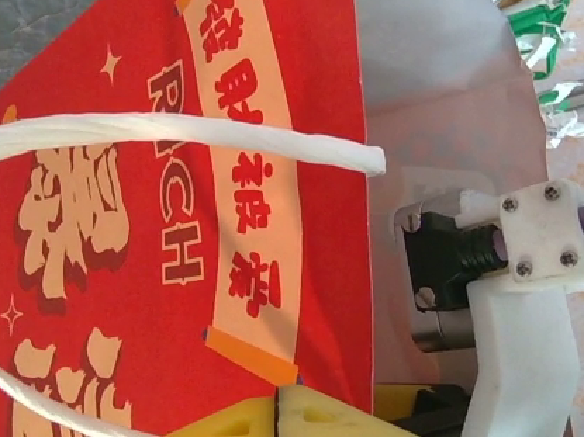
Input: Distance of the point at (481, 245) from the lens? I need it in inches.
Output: 4.9
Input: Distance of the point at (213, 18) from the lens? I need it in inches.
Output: 5.5
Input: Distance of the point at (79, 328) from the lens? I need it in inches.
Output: 7.0
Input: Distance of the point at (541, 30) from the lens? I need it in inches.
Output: 14.6
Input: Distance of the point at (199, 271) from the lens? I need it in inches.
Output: 5.5
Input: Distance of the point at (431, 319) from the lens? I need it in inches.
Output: 5.4
